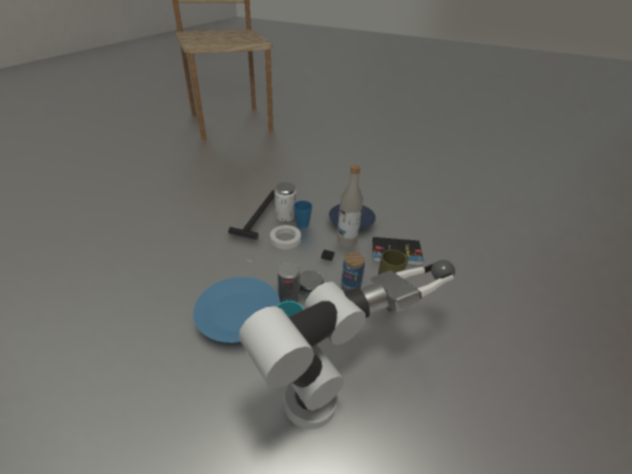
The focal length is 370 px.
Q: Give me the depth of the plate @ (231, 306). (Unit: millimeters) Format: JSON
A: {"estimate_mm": 1100}
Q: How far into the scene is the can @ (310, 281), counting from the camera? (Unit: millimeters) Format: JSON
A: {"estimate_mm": 1149}
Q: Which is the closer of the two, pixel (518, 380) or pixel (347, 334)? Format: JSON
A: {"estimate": "pixel (347, 334)"}
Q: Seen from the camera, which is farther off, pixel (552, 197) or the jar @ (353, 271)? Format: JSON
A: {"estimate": "pixel (552, 197)"}
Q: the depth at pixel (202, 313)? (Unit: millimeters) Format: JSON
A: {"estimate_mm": 1063}
